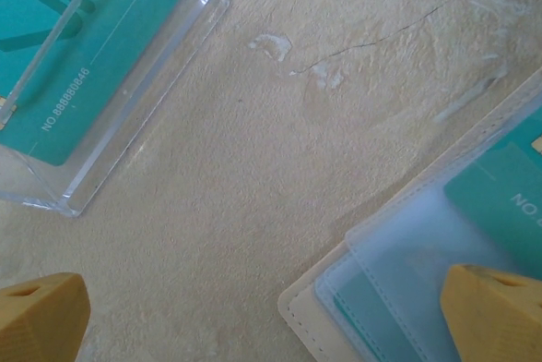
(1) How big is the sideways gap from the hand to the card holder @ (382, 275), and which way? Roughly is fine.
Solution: right by 3 cm
